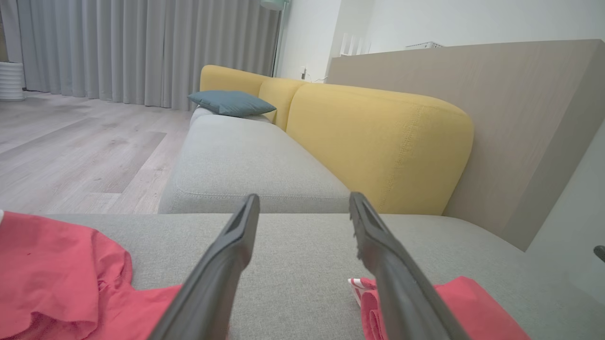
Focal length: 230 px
The surface at (313, 303) lies at a distance from the surface at (495, 248) of about 49.1 centimeters.
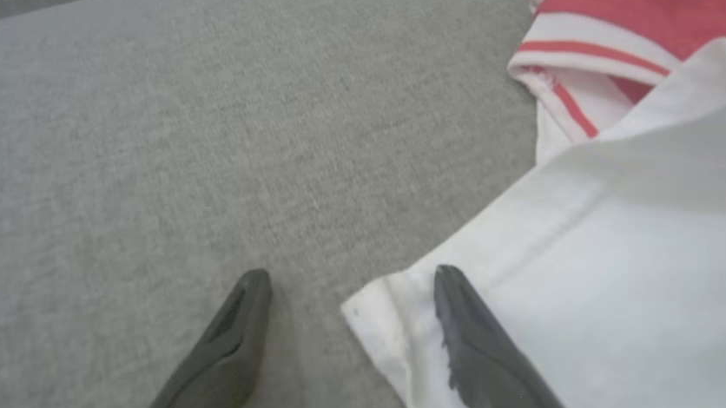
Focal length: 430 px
The surface at (313, 76) lies at a distance from the surface at (691, 311) of about 12.3 centimeters.
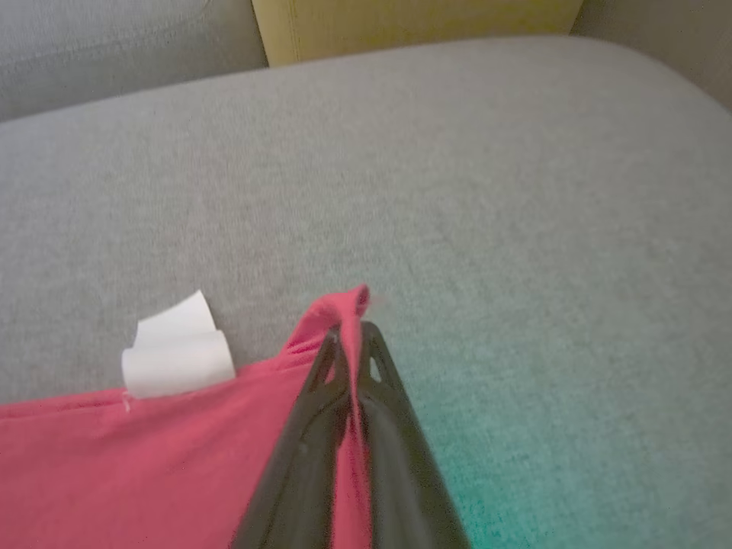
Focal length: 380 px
The surface at (602, 350) lies at a distance from the surface at (663, 499) of about 5.0 centimeters.
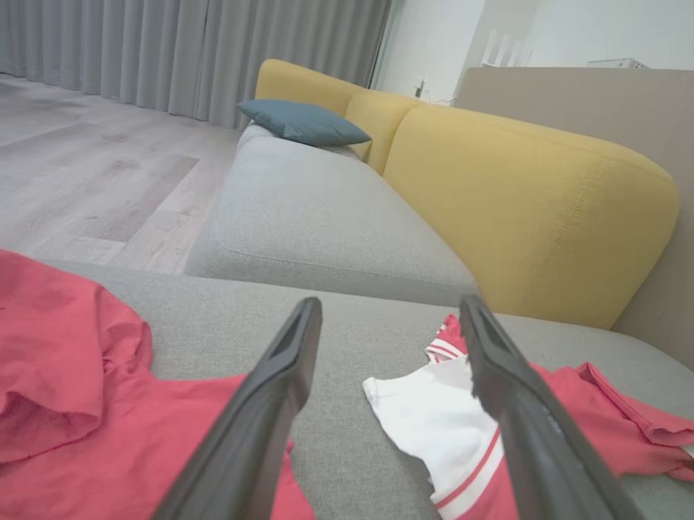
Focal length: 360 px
The surface at (402, 71) lies at a distance from the surface at (36, 467) of about 288.9 centimeters.
